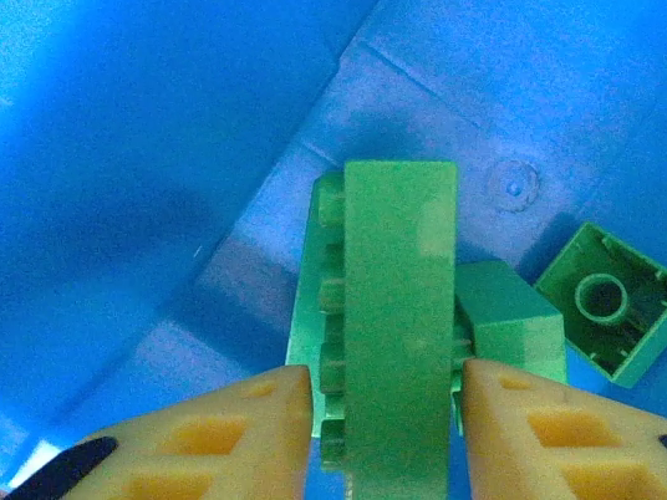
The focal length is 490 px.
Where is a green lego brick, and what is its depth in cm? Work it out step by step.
Pixel: (622, 304)
Endpoints: (574, 346), (648, 257)
Size in the image = sqrt((648 - 574)^2 + (346 - 257)^2) = 116 px
Physical size: about 3.2 cm
Distance = focal length * physical size / size in the image = 490 * 3.2 / 116 = 13.5 cm
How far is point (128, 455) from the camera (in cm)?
6.0
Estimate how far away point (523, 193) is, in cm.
14.7
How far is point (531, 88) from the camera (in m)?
0.144
